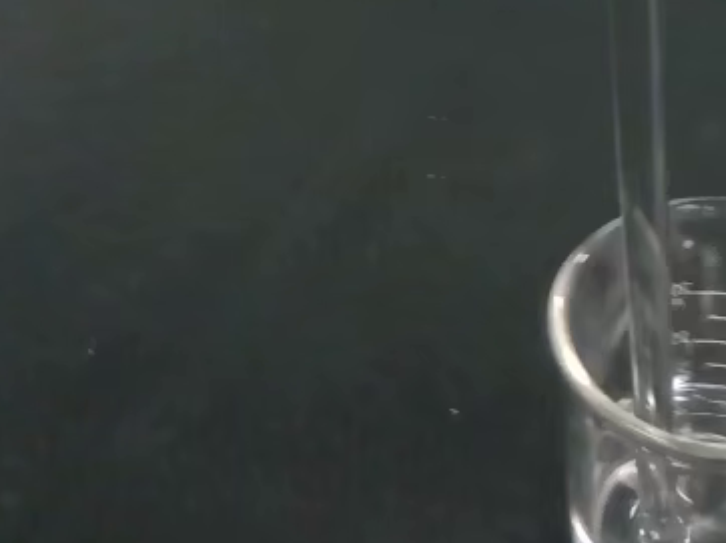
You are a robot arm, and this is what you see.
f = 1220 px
Q1. Checking: how far is point [135, 365] from my camera right now in inches? Format: JSON
A1. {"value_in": 15.1}

Q2. What is the distance between the camera and point [434, 529] in inches? Format: JSON
A2. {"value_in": 12.9}

Q3. How far away does point [313, 533] sit from the point where this was shot in inches? Format: JSON
A3. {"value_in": 13.0}

